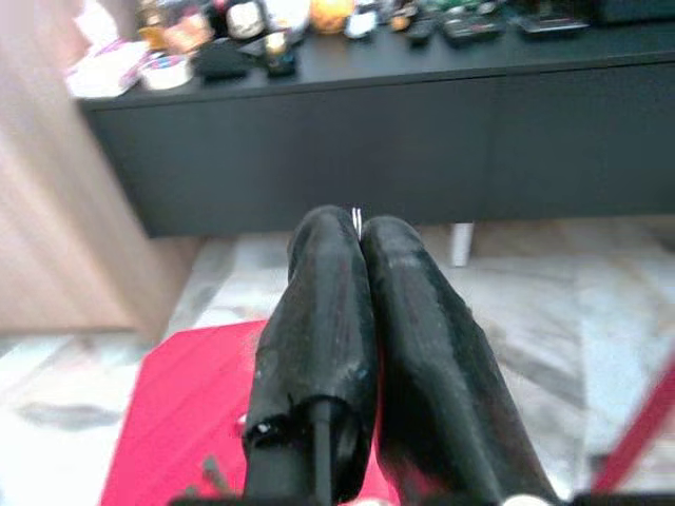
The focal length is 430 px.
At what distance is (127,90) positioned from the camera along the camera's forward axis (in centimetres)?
82.7

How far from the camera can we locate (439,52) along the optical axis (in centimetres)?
82.1

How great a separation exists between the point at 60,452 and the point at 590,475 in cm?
102.8

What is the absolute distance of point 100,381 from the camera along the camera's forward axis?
1.00 metres

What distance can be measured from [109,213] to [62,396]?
0.45 metres

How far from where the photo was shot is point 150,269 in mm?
1028

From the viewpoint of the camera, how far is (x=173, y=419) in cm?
43.2

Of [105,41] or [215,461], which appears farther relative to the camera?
[105,41]

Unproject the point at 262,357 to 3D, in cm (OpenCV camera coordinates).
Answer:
(-1.2, 1.7, 6.6)

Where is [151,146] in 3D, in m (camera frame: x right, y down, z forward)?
(-0.379, -0.204, 0.867)

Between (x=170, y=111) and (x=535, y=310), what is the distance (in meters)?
0.92

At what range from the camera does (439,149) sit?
844 mm

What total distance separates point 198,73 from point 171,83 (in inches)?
2.34

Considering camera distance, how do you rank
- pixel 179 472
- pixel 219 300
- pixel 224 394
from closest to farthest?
pixel 179 472, pixel 224 394, pixel 219 300

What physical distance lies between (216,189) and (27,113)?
347 millimetres

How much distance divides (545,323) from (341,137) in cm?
63.8

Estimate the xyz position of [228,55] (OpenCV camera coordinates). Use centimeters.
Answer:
(-21.8, -38.1, 85.1)

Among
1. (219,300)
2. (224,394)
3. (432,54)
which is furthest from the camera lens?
(219,300)

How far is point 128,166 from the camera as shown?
2.954ft

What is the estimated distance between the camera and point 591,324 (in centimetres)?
97.5

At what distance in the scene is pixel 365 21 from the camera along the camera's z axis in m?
0.91

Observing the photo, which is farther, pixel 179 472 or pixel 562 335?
pixel 562 335

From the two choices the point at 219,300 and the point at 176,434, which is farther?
the point at 219,300
